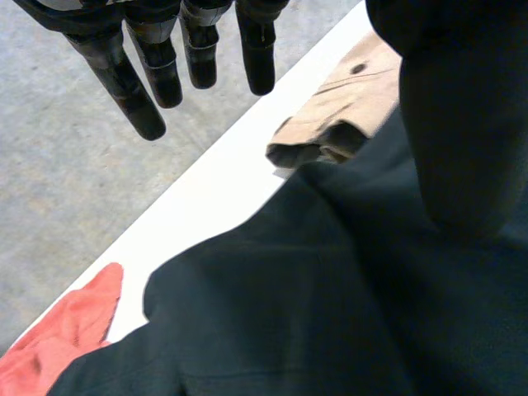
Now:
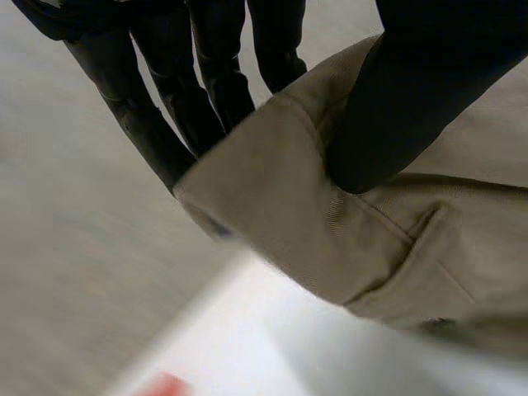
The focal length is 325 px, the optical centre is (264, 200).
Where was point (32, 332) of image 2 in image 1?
out of view
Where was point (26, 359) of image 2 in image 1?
out of view
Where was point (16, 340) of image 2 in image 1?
out of view
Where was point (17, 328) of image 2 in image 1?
out of view
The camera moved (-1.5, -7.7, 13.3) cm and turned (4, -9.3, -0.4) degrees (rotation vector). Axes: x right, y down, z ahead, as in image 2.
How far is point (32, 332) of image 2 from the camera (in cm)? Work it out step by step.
Same point in image 1: out of view, so can't triangulate
Depth by eye ≈ 51.8 cm
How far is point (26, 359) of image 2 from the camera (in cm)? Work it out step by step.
Same point in image 1: out of view, so can't triangulate
Depth by eye ≈ 52.0 cm
